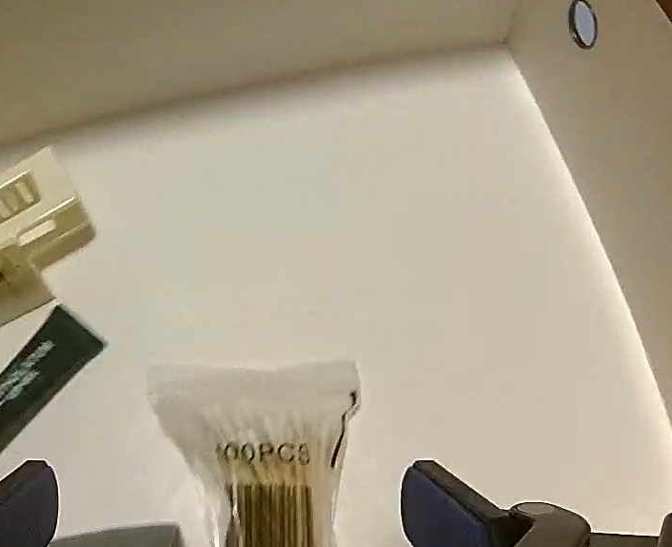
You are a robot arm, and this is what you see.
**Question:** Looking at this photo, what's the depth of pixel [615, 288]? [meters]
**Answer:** 0.280

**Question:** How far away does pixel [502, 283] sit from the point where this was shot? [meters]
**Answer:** 0.278

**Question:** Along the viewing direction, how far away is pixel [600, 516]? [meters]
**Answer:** 0.241

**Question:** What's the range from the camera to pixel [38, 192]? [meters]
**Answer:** 0.255

